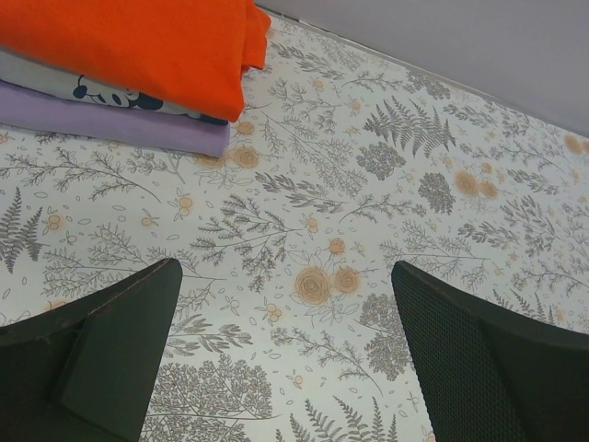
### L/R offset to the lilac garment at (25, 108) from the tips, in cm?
24 centimetres left

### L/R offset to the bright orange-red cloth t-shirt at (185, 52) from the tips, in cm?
9 centimetres left

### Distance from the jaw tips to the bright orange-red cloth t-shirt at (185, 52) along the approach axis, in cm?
24 centimetres

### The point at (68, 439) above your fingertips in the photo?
no

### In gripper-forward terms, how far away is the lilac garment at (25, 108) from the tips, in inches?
8 inches

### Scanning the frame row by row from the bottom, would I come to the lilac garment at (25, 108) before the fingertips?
no

